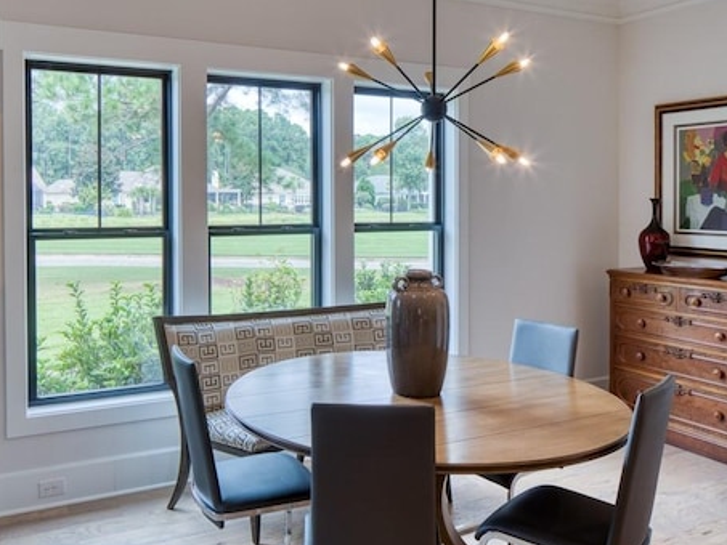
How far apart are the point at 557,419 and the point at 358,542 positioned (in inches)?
31.8

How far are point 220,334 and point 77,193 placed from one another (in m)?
1.02

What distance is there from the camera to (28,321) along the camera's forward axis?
3606 mm

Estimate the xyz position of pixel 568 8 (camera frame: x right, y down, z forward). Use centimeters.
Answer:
(136, -176, 518)

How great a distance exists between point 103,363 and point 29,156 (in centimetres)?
111

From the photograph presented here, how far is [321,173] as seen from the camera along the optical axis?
173 inches

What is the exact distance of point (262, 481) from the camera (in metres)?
2.62

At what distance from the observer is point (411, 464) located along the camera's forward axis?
1.94 meters

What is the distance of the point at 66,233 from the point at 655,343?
11.7 feet

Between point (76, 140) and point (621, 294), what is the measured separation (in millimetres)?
3494

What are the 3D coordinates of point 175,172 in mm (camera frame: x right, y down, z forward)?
(-989, -528, 3905)

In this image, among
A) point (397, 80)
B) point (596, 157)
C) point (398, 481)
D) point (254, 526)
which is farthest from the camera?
point (596, 157)

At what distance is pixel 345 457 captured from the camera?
1949 mm

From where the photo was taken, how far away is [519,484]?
3.96m

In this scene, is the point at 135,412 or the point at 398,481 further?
the point at 135,412

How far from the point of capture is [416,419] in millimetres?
1919

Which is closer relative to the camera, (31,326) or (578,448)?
(578,448)

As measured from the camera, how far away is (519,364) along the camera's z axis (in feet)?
11.0

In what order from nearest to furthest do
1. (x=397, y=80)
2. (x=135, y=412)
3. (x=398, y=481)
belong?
(x=398, y=481) < (x=135, y=412) < (x=397, y=80)

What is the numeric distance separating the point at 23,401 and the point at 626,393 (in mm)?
3689

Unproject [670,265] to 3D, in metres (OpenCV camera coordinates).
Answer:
(1.94, -0.04, 4.94)

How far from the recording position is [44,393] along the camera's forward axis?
368 cm

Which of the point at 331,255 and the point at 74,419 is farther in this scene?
the point at 331,255
